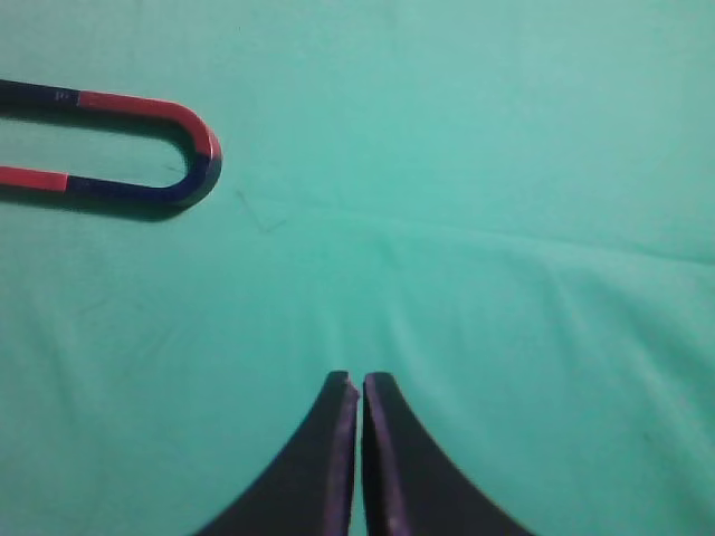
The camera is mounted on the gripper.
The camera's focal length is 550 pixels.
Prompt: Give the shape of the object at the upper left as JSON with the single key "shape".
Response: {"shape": "U-shaped"}

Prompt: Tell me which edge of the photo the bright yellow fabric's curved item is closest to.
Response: The fabric is green, not yellow, and the curved item on it is closest to the left edge.

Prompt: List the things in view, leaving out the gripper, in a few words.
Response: red and dark blue magnet, green cloth

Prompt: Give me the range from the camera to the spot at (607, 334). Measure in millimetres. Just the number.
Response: 365

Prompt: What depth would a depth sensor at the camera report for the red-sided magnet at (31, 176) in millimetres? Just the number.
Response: 351

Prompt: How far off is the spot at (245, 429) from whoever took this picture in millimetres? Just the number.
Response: 352

